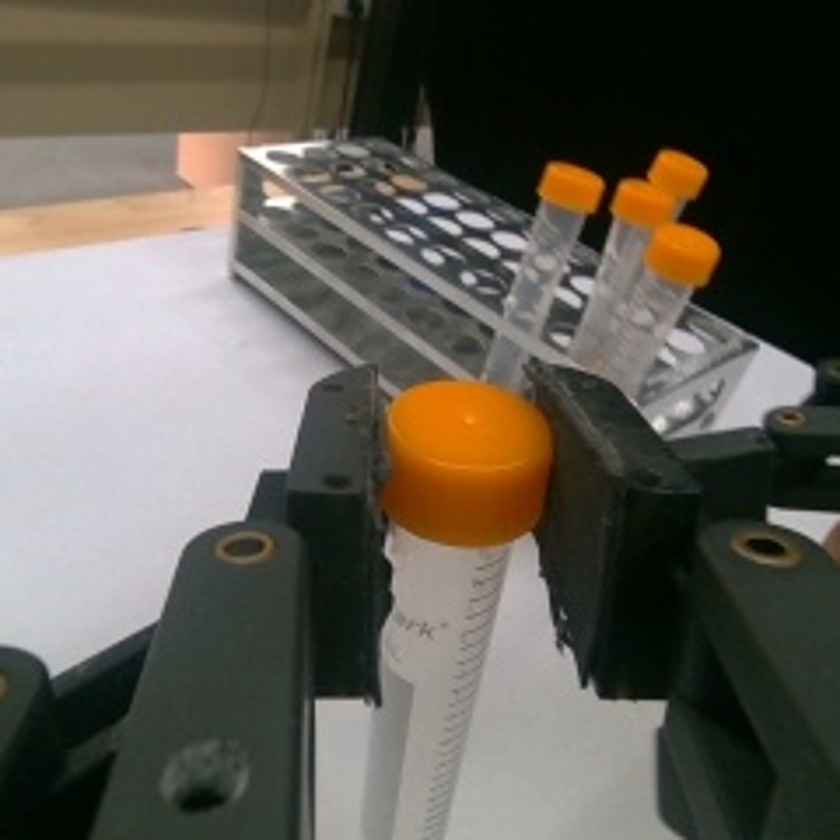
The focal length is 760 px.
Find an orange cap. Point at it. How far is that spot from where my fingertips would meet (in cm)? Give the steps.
Where the fingertips would meet: pixel (444, 433), depth ≈ 11.2 cm
Orange cap: pixel (467, 460), depth ≈ 7.9 cm
Ahead = object depth - fingertip depth = 7.9 - 11.2 = -3.3 cm
Right of the fingertips ≈ 0.0 cm
Down from the fingertips ≈ 0.2 cm
Distance = sqrt(ahead^2 + right^2 + down^2) = sqrt((-3.3)^2 + 0.0^2 + 0.2^2) = 3.3 cm
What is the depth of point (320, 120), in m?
1.776
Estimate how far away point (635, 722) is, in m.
0.242
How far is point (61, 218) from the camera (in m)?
0.485
